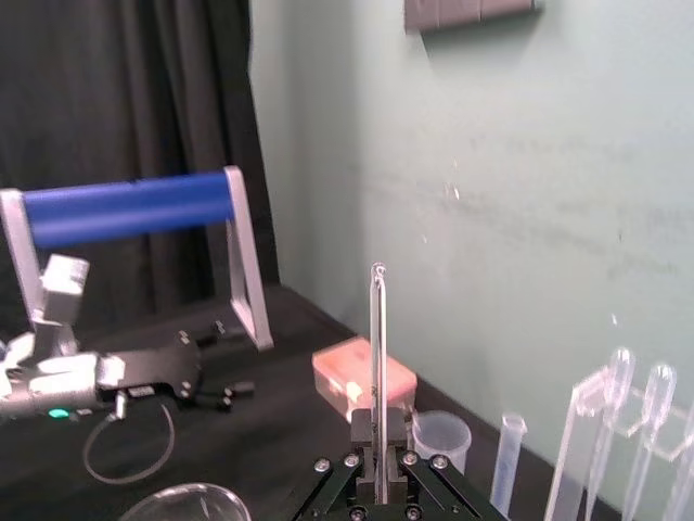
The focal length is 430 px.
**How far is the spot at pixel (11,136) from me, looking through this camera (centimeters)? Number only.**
105.8

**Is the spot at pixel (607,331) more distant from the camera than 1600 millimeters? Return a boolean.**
False

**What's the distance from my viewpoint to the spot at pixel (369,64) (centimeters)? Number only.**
94.0

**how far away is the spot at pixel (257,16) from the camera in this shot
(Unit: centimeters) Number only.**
129.8

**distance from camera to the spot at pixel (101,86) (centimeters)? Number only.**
103.7

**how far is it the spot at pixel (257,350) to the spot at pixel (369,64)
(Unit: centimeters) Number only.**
66.2

